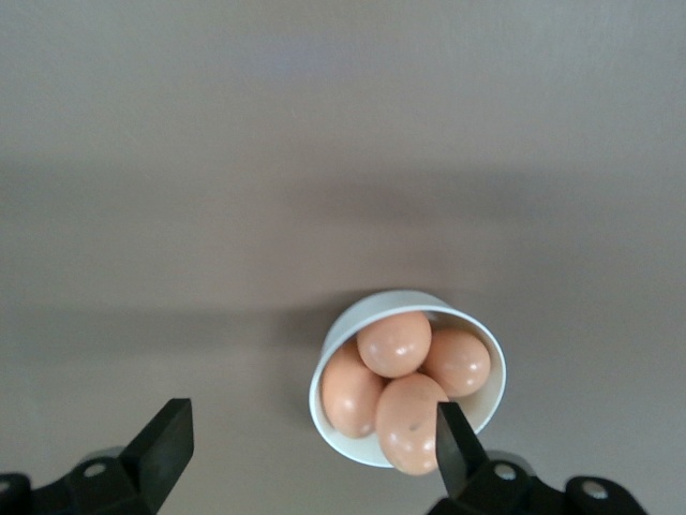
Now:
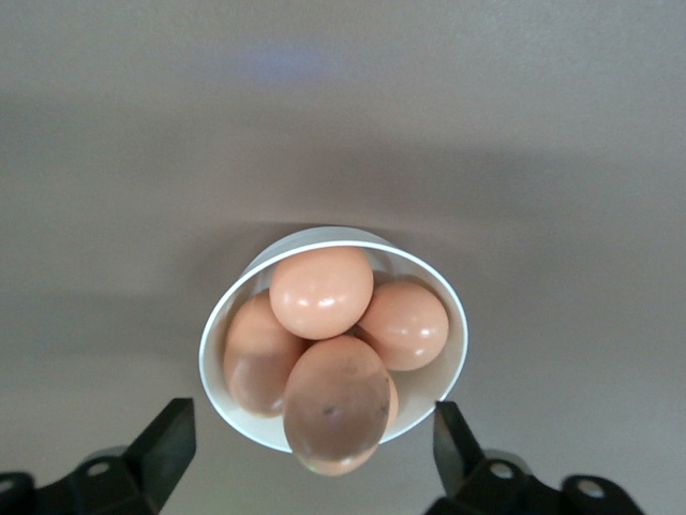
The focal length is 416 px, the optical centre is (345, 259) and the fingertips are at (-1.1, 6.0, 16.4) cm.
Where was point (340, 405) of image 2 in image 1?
[420, 424]
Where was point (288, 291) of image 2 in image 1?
[373, 344]
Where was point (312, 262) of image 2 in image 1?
[388, 323]
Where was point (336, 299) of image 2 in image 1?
[407, 348]
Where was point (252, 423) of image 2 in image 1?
[346, 443]
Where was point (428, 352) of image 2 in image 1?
[477, 381]
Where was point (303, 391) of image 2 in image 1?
[391, 415]
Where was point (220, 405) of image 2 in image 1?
[323, 430]
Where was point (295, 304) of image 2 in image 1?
[378, 353]
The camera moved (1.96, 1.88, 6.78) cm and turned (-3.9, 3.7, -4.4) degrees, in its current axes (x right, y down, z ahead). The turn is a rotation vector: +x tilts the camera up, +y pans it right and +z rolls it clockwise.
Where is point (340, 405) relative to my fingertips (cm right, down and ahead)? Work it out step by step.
Match in image 1: (420, 424)
Lens distortion: small
With the camera's turn undone = (420, 424) rotated by (3.9, -3.7, 4.4) degrees = (380, 395)
Shift in x = 380 - 340 = 40 px
Pixels from centre = 380 - 345 = 35 px
Depth = (focal length · move right - pixels from centre · move ahead) / shift = (416 · 1.96 - 35 · 6.78) / 40 = (815.36 - 237.3) / 40 = 578.06 / 40 = 14.5 cm
Right of the camera = (x - centre x) · depth / focal length = (340 - 345) · 14.5 / 416 = -0.2 cm
Down from the camera = (y - centre y) · depth / focal length = (405 - 259) · 14.5 / 416 = 5.1 cm
Offset = (right, down, depth) - fingertips = (-0.2, 5.1, 14.5) - (-1.1, 6.0, 16.4) = (0.9, -0.9, -1.9) cm
Between the fingers? maybe
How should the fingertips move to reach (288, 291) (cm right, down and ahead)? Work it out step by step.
Match in image 1: (373, 344)
Lens distortion: small
With the camera's turn undone = (373, 344) rotated by (3.9, -3.7, 4.4) degrees = (341, 316)
Shift in x = 341 - 288 = 53 px
Pixels from centre = 341 - 345 = -4 px
Depth = (focal length · move right - pixels from centre · move ahead) / shift = (416 · 1.96 - (-4) · 6.78) / 53 = (815.36 - (-27.12)) / 53 = 842.48 / 53 = 15.9 cm
Right of the camera = (x - centre x) · depth / focal length = (288 - 345) · 15.9 / 416 = -2.2 cm
Down from the camera = (y - centre y) · depth / focal length = (291 - 259) · 15.9 / 416 = 1.2 cm
Offset = (right, down, depth) - fingertips = (-2.2, 1.2, 15.9) - (-1.1, 6.0, 16.4) = (-1.1, -4.8, -0.5) cm
Between the fingers? no
